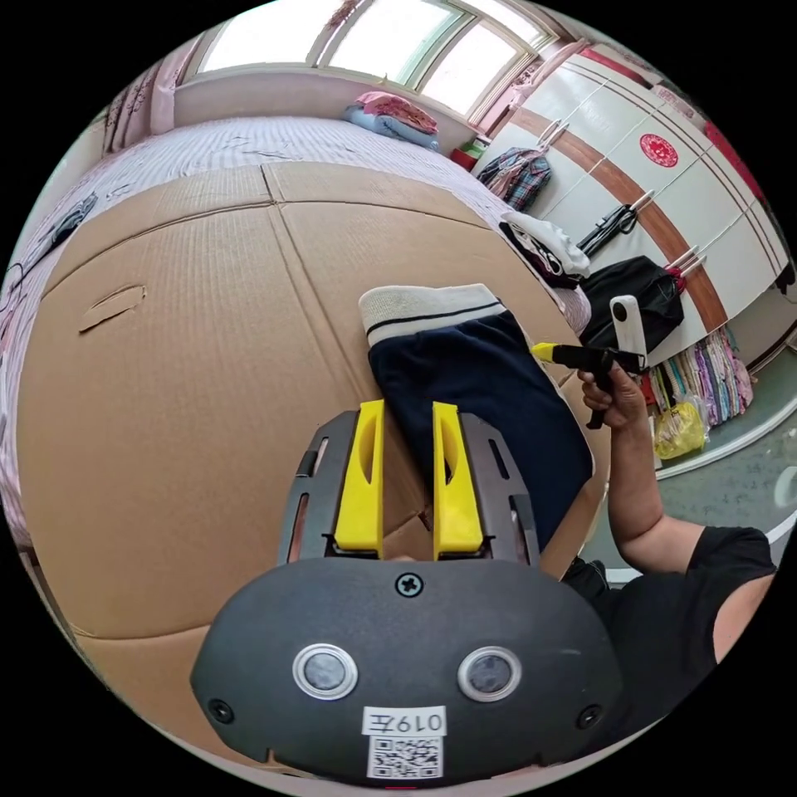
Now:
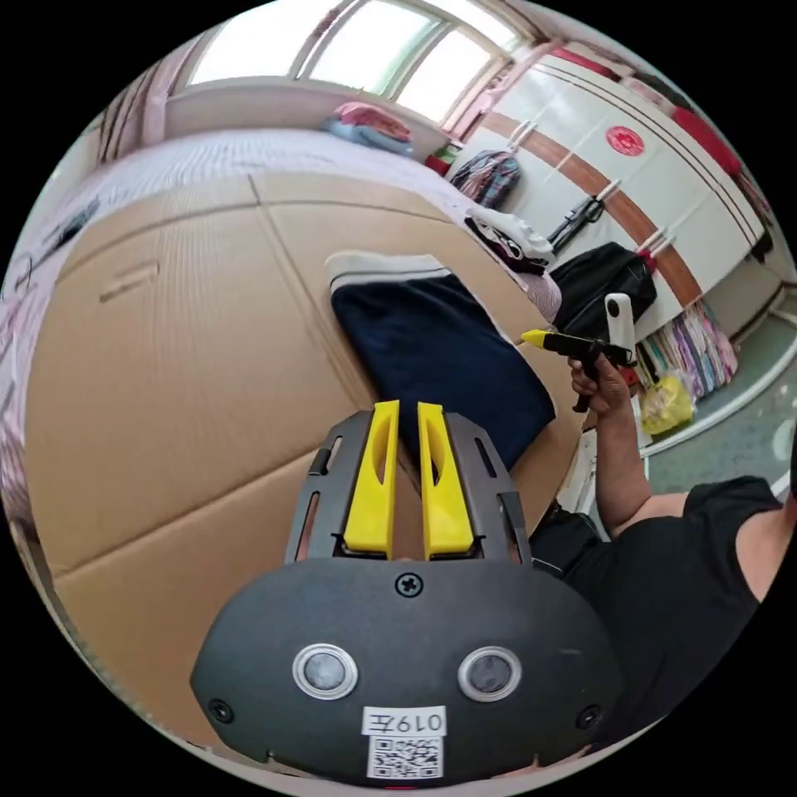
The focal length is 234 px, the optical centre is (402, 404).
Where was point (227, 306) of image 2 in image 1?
[225, 355]
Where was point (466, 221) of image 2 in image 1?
[501, 226]
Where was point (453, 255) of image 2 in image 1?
[495, 271]
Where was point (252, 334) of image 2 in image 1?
[262, 402]
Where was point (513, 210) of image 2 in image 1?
[544, 212]
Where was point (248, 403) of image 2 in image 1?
[266, 504]
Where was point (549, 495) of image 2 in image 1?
[571, 553]
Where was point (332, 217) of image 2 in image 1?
[360, 218]
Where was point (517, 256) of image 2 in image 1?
[557, 271]
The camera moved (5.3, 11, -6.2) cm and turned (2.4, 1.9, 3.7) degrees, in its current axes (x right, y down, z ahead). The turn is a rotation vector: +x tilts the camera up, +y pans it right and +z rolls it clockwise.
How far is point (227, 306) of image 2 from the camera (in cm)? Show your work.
Match in image 1: (225, 355)
Lens distortion: too large to triangulate
Depth ≈ 26.6 cm
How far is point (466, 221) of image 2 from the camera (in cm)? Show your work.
Match in image 1: (501, 226)
Lens distortion: too large to triangulate
Depth ≈ 94.7 cm
